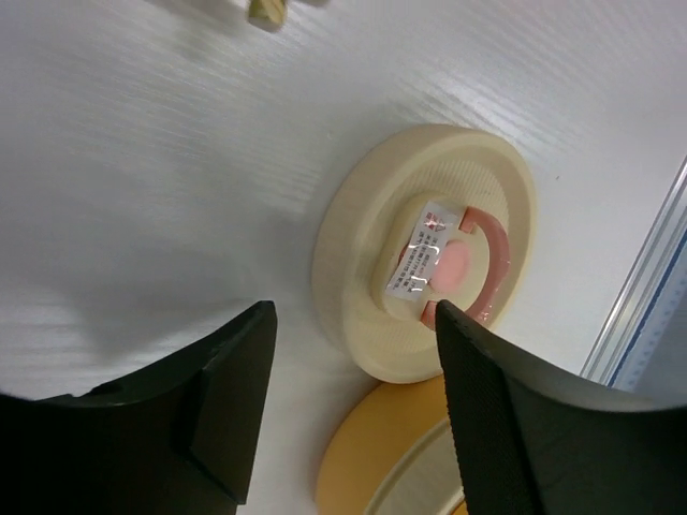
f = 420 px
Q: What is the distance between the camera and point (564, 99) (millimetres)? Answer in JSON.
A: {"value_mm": 210}
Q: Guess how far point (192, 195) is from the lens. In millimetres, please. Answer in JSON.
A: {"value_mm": 128}
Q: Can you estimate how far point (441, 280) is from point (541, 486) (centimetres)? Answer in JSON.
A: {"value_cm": 11.6}
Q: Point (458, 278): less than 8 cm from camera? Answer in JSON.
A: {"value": false}
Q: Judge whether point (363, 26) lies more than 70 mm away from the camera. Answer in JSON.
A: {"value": true}
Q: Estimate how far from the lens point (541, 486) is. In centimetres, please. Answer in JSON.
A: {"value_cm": 6.6}
